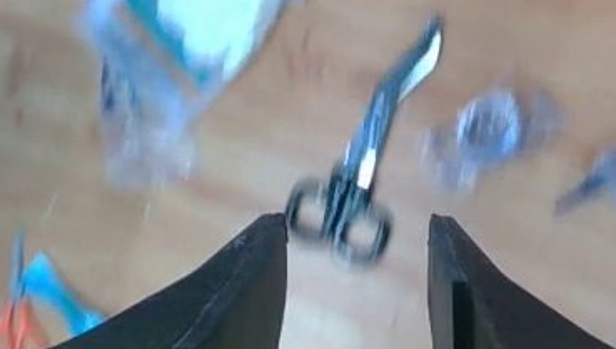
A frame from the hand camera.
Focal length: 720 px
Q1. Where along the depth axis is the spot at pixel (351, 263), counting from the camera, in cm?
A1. That's 40.9 cm.

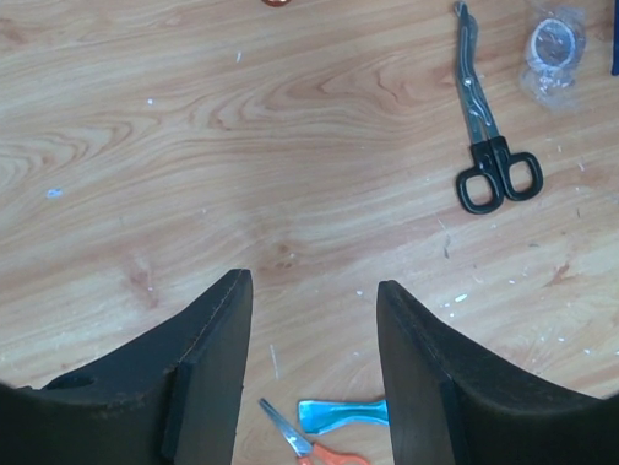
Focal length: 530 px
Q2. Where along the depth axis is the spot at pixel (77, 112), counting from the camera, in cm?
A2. That's 33.3 cm.

